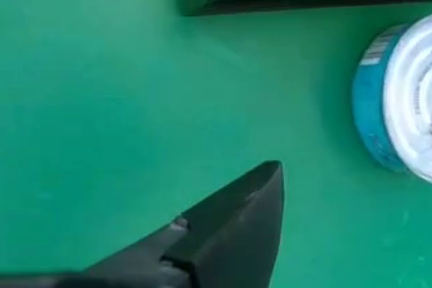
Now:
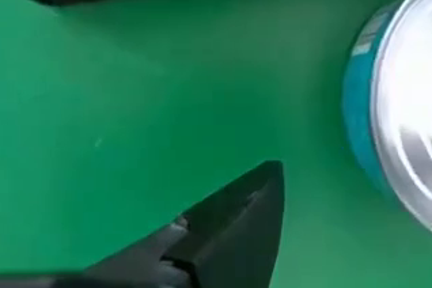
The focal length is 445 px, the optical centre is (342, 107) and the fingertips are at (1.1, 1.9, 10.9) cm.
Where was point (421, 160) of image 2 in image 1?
[406, 130]
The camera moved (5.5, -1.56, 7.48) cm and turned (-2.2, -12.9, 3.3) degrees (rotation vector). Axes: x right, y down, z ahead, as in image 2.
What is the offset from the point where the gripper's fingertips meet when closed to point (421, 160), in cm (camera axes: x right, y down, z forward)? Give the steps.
In image 1: (406, 130)
Lens distortion: small
Corrected for the turn = (406, 130) rotated by (2.2, 12.9, -3.3) degrees = (514, 107)
Disparity in x = 514 - 421 = 93 px
Pixels from centre = 514 - 342 = 172 px
Depth = (focal length · move right - pixels from centre · move ahead) / disparity = (445 · 5.5 - 172 · 7.48) / 93 = (2447.5 - 1286.56) / 93 = 1160.94 / 93 = 12.5 cm
Right of the camera = (x - centre x) · depth / focal length = (421 - 342) · 12.5 / 445 = 2.2 cm
Down from the camera = (y - centre y) · depth / focal length = (160 - 107) · 12.5 / 445 = 1.5 cm
Offset = (right, down, depth) - fingertips = (2.2, 1.5, 12.5) - (1.1, 1.9, 10.9) = (1.1, -0.4, 1.6) cm
Is that point where the fingertips would close? no
